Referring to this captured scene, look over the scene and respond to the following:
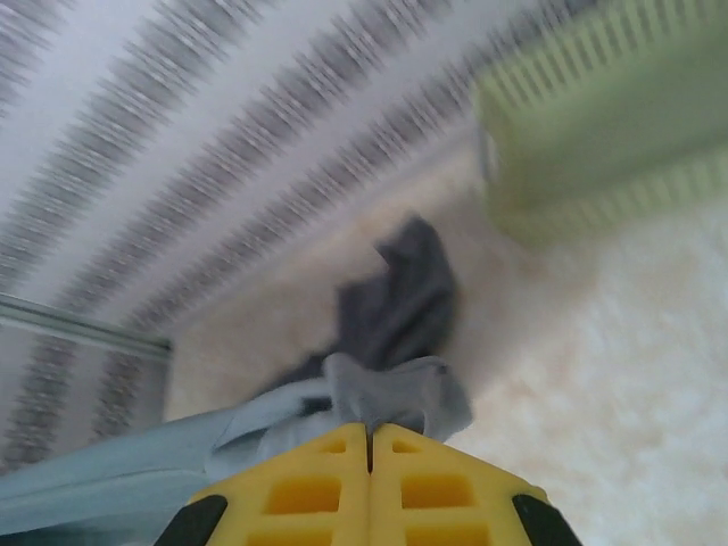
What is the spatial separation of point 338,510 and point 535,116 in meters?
0.581

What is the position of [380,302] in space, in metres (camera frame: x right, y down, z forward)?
(0.021, 0.032, 0.588)

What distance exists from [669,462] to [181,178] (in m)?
0.644

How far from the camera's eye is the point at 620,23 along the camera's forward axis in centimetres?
44.9

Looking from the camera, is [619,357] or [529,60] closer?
[619,357]

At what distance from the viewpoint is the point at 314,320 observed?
694 millimetres

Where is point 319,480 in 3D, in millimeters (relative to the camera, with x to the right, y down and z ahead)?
(-7, 32, 70)

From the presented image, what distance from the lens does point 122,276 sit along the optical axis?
0.807 metres

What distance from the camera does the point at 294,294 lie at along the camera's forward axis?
2.471 feet

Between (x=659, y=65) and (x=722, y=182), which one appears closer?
(x=722, y=182)

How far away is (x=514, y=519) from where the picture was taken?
0.189 ft

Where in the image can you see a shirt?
(398,393)

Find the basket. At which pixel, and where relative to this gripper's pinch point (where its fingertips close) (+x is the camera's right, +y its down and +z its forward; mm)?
(603,102), offset (268, -232, 404)

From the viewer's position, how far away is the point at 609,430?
387 mm

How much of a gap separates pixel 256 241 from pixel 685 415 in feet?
2.063

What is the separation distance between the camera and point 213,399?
79.9 centimetres

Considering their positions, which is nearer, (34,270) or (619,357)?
(619,357)

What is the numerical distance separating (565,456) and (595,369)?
0.084 m

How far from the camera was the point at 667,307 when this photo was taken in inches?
15.43
